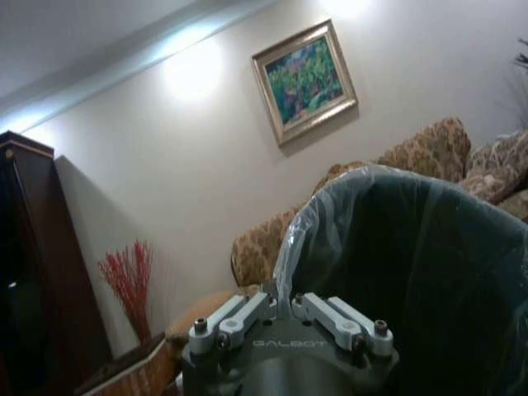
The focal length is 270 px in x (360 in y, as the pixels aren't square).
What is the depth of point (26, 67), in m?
2.13
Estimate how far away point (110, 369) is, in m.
1.58
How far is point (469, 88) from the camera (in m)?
2.54
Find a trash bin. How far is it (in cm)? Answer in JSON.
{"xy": [424, 257], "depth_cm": 27.5}
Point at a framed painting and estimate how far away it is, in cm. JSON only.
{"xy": [303, 77], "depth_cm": 243.5}
